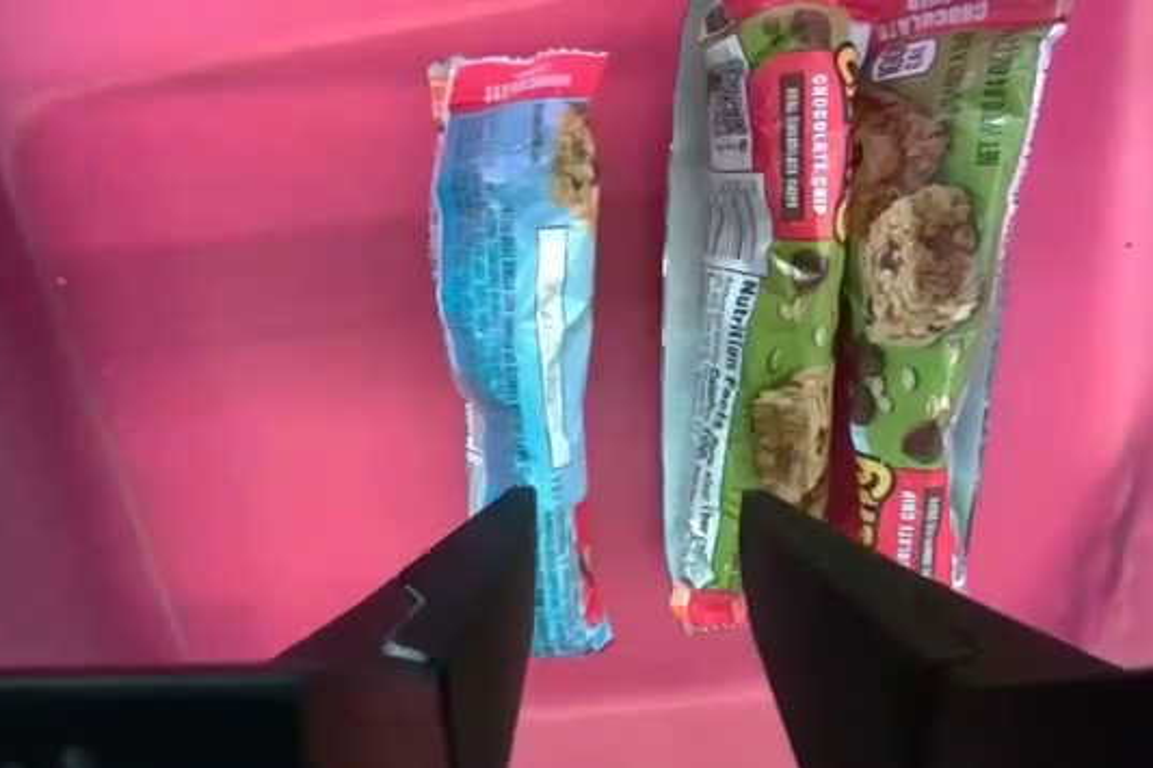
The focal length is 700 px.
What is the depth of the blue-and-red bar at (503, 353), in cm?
13.9
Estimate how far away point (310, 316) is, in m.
0.16
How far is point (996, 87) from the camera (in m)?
0.12
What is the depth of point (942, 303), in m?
0.12
